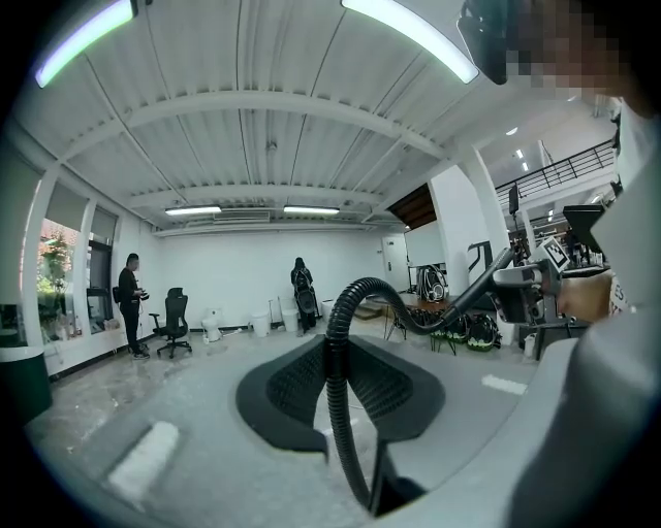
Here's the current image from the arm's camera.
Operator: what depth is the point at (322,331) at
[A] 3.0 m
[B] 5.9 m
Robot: A
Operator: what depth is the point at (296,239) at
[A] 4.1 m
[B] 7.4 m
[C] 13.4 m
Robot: A
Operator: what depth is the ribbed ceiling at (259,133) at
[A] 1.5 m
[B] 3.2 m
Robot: A
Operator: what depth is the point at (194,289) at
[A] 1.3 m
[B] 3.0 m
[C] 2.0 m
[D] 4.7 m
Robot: B
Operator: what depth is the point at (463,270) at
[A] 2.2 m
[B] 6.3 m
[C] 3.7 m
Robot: A
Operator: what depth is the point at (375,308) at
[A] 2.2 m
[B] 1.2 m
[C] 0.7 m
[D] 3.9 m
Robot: D
